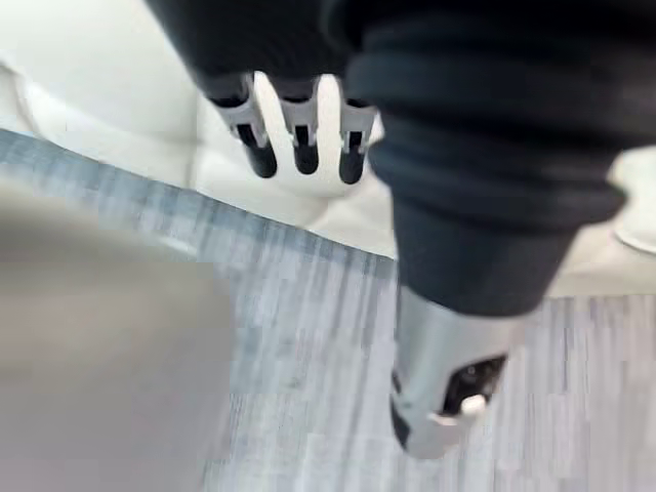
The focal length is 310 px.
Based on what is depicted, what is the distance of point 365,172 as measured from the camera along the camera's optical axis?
1.170ft

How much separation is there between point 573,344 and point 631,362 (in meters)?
0.302

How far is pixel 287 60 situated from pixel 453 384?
0.075m

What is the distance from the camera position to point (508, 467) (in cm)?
77.0

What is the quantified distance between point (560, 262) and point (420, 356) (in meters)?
0.030

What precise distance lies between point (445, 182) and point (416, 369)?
41mm

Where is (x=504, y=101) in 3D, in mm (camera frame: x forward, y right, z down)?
(39, 22, -20)

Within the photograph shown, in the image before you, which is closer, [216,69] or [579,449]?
[216,69]

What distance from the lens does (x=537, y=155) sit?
0.042 metres

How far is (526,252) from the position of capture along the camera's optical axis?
4.5 cm

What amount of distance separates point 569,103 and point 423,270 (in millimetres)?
29

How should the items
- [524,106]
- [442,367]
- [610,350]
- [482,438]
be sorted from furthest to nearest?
[610,350]
[482,438]
[442,367]
[524,106]

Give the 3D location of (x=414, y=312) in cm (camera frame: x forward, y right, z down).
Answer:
(5.8, 1.5, 1.1)

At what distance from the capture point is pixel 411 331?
0.204 feet

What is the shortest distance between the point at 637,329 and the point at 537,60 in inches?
58.37

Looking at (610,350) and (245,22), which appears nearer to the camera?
(245,22)

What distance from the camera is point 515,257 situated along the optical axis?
0.046m

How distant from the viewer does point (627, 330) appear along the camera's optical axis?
104.5 cm

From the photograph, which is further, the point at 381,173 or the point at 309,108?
the point at 309,108

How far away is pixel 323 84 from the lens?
1.032 feet

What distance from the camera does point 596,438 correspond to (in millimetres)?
891

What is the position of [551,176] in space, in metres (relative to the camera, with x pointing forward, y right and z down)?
(0.042, 0.030, -0.011)

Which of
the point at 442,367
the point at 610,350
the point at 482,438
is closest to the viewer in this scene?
the point at 442,367
